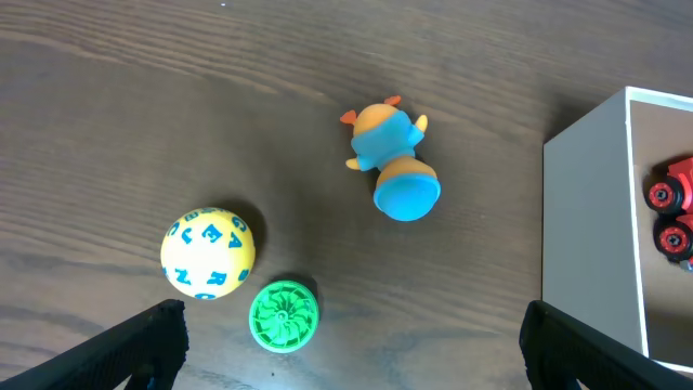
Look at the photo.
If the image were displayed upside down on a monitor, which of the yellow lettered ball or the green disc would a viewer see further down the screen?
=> The yellow lettered ball
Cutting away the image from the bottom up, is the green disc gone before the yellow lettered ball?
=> Yes
